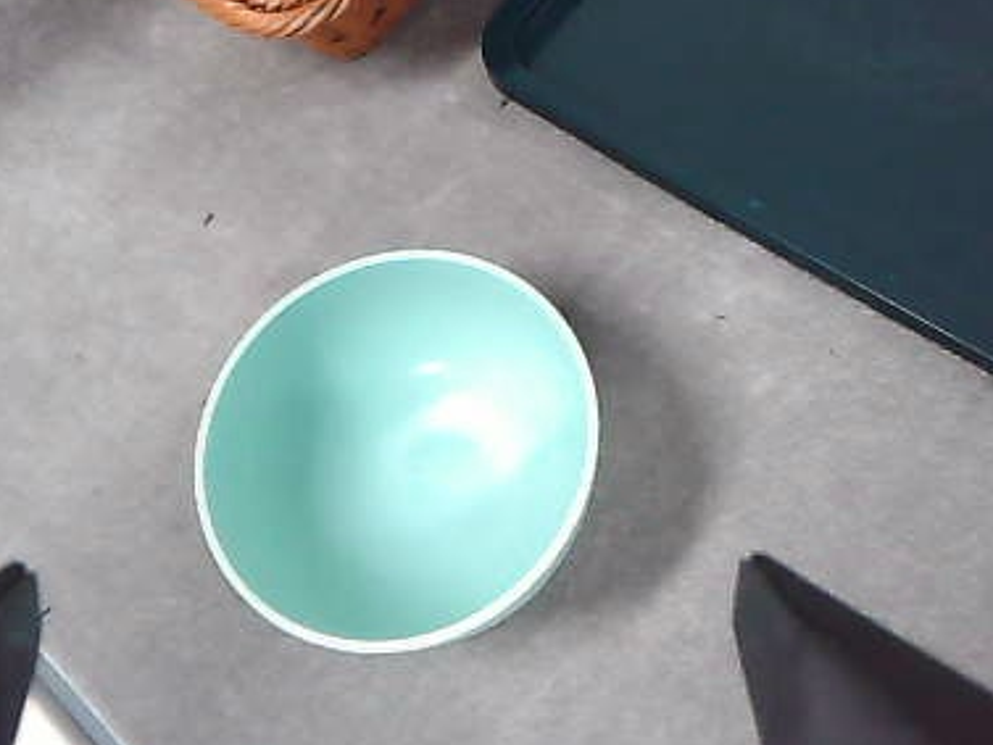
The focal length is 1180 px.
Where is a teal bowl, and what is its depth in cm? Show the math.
Pixel: (399, 446)
Endpoints: (196, 451), (596, 451)
Size in the image = 596 - 196 = 400 px
True size ≈ 12.3 cm
Distance = focal length · true size / size in the image = 1180 · 12.3 / 400 = 36.3 cm
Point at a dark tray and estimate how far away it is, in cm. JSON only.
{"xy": [912, 53], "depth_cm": 39.6}
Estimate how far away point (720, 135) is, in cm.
40.5
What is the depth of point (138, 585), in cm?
40.6
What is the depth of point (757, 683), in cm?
11.6
